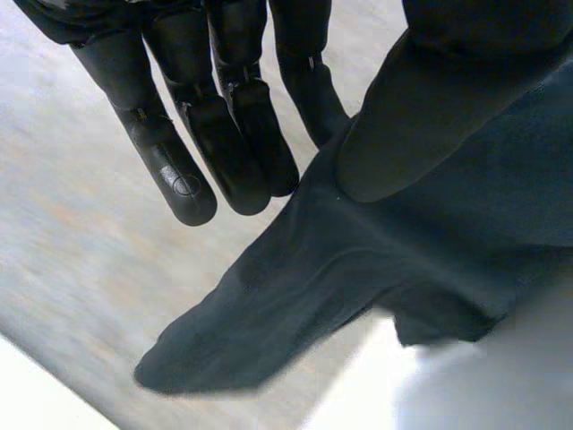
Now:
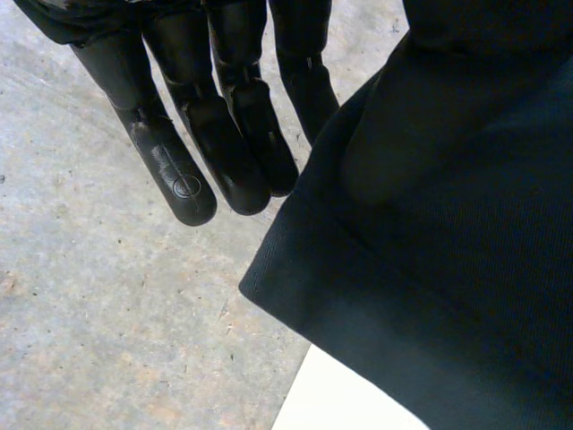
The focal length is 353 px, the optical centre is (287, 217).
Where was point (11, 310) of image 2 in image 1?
[168, 250]
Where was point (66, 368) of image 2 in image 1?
[198, 298]
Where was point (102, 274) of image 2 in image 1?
[231, 235]
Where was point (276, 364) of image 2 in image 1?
[349, 329]
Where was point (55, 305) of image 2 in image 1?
[197, 252]
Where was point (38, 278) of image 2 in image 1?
[188, 230]
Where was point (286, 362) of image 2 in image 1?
[357, 330]
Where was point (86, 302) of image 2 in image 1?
[217, 253]
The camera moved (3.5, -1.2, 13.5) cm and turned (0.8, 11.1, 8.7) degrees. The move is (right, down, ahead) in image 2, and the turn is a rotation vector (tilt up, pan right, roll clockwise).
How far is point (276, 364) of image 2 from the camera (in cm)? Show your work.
In image 1: (349, 329)
Lens distortion: small
With the camera's turn undone = (349, 329) rotated by (-0.8, -11.1, -8.7) degrees = (297, 327)
Disparity in y = 327 − 364 = -37 px
Pixels from centre = 327 − 217 = 110 px
Depth = (focal length × move down − pixels from centre × move ahead) ÷ disparity = (353 × (-1.2) − 110 × 13.5) ÷ (-37) = (-423.6 − 1485) ÷ (-37) = -1908.6 ÷ (-37) = 51.6 cm
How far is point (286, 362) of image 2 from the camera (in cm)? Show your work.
In image 1: (357, 330)
Lens distortion: small
With the camera's turn undone = (357, 330) rotated by (-0.8, -11.1, -8.7) degrees = (304, 326)
Disparity in y = 326 − 362 = -36 px
Pixels from centre = 326 − 217 = 109 px
Depth = (focal length × move down − pixels from centre × move ahead) ÷ disparity = (353 × (-1.2) − 109 × 13.5) ÷ (-36) = (-423.6 − 1471.5) ÷ (-36) = -1895.1 ÷ (-36) = 52.6 cm
